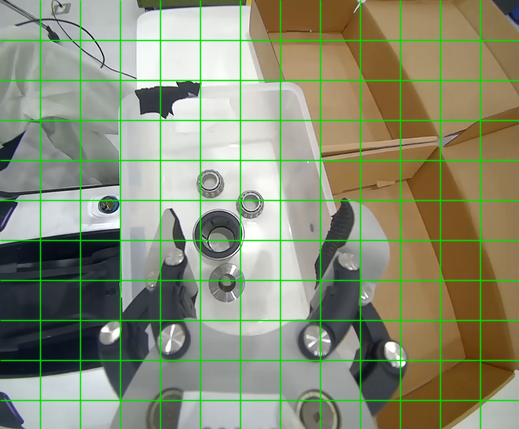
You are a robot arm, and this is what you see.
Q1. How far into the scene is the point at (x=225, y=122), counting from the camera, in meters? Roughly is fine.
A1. That's 0.25 metres.

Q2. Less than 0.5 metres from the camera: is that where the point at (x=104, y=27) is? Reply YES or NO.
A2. NO

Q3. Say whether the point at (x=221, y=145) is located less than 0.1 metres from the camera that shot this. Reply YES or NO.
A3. NO

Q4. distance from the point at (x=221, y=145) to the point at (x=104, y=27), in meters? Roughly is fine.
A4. I'd say 1.47 metres.

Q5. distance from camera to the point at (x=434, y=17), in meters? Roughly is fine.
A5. Close to 0.30 metres.

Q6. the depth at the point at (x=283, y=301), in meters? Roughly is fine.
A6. 0.25 metres or so.

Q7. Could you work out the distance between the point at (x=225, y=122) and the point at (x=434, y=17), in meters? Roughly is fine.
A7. My estimate is 0.45 metres.

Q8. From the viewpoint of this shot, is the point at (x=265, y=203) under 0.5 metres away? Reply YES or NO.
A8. YES

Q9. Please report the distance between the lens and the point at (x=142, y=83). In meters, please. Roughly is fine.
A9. I'd estimate 0.31 metres.

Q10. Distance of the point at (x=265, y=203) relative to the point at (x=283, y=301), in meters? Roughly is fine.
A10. Estimated: 0.13 metres.

